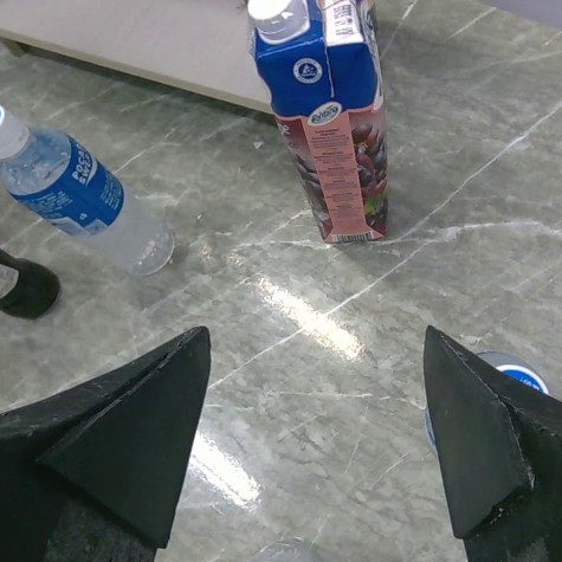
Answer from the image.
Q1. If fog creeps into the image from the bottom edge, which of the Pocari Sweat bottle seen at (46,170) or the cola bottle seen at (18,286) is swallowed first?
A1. The cola bottle.

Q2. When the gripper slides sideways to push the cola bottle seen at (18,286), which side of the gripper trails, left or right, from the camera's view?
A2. Right.

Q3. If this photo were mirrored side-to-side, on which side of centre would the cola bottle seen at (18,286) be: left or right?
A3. Right.

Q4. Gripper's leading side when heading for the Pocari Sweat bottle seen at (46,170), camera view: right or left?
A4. Left.

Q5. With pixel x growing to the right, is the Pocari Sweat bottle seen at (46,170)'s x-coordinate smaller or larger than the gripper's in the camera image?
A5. Smaller.

